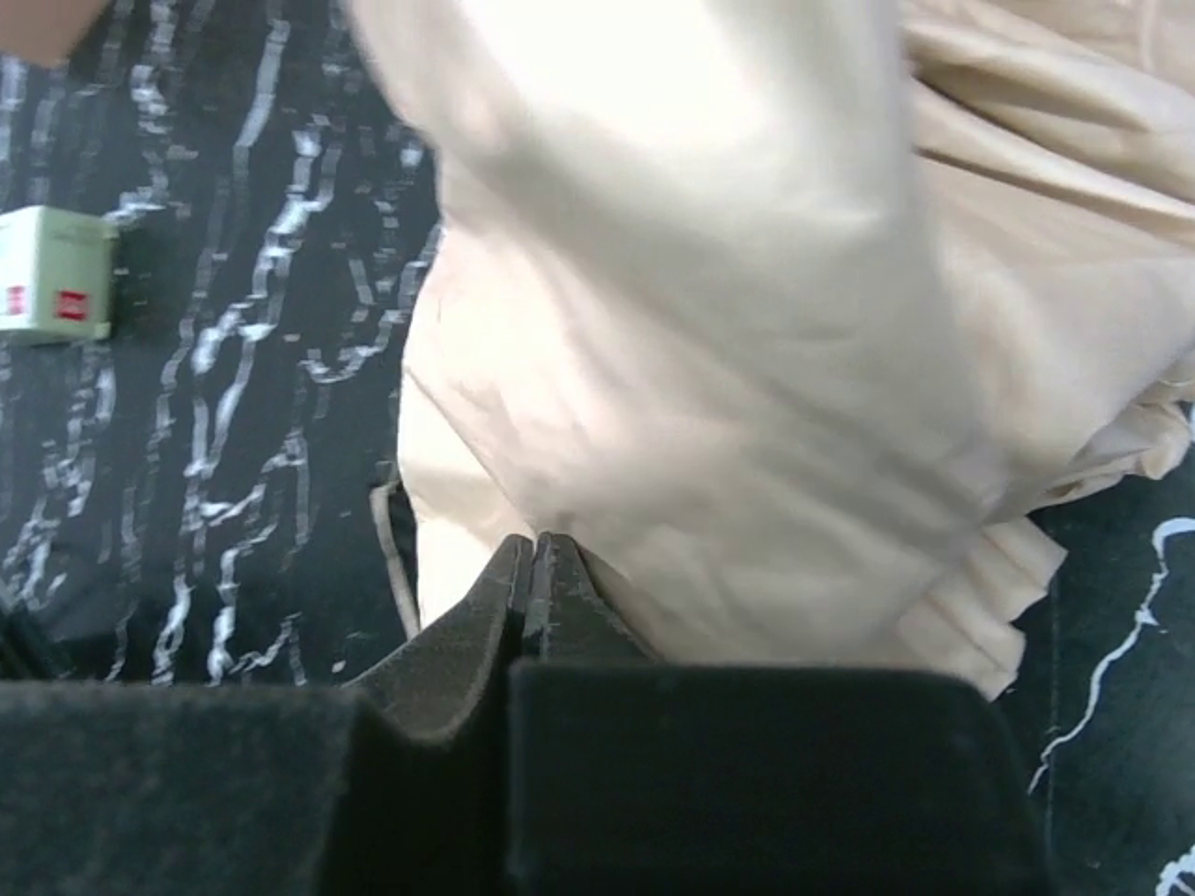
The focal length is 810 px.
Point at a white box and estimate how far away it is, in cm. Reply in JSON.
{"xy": [28, 260], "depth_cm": 35.2}
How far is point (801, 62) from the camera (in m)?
0.092
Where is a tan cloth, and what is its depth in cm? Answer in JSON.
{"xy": [792, 346], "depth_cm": 10.7}
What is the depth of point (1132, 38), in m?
0.124
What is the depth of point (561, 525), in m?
0.144
